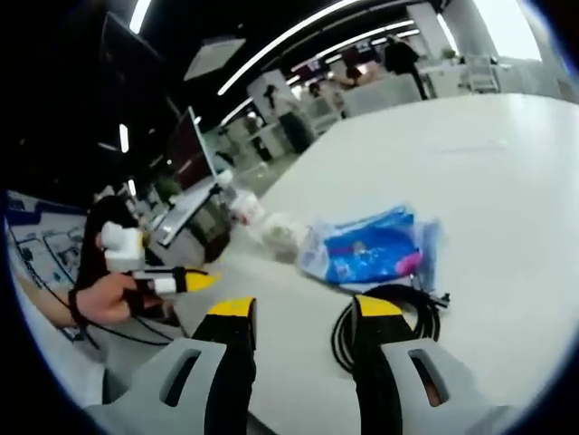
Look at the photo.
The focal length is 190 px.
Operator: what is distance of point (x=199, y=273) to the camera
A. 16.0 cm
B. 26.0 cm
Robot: B. 26.0 cm
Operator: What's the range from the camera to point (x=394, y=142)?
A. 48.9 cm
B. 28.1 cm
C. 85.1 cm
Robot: A. 48.9 cm
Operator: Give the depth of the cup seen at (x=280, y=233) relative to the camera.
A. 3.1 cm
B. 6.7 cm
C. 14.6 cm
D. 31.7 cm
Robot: D. 31.7 cm
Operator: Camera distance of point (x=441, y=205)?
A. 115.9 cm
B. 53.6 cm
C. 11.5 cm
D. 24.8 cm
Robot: D. 24.8 cm
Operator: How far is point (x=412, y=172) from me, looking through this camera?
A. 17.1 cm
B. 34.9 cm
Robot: B. 34.9 cm
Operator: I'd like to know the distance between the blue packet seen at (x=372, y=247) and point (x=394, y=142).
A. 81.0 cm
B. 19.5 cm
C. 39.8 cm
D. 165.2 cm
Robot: C. 39.8 cm
